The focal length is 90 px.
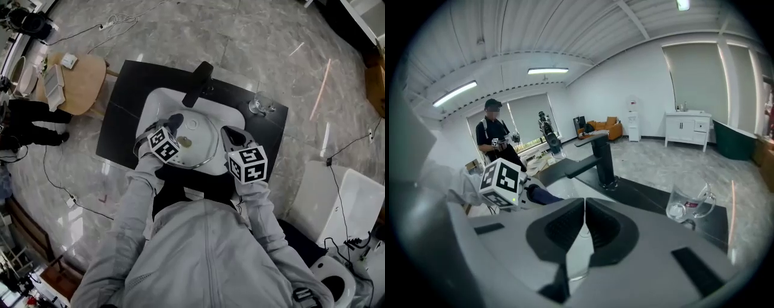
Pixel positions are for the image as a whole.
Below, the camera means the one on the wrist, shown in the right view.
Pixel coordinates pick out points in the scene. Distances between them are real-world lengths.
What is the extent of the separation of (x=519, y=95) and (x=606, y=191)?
442.8 centimetres

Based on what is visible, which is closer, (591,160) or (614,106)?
(591,160)

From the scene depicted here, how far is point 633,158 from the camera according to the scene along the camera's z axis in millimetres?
1776

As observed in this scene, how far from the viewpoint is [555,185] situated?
0.42 meters

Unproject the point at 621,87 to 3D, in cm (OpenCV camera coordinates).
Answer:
(112.4, -205.3, 228.9)

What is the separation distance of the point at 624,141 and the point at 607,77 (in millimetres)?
2221

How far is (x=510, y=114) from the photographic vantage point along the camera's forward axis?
2837mm

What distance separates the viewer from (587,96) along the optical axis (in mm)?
3330

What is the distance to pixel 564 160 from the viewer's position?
624mm

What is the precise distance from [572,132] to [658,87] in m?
3.88

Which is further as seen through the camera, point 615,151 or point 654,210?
point 615,151

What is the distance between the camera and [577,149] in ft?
10.04

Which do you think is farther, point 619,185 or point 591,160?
point 619,185

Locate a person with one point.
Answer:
(492, 135)

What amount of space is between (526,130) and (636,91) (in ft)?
13.79

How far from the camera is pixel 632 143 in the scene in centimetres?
238.9

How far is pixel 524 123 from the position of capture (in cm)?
327.0

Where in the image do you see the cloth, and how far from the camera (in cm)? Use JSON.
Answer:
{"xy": [547, 195], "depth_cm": 23.6}

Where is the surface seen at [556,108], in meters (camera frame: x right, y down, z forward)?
(-1.279, -2.110, 3.853)
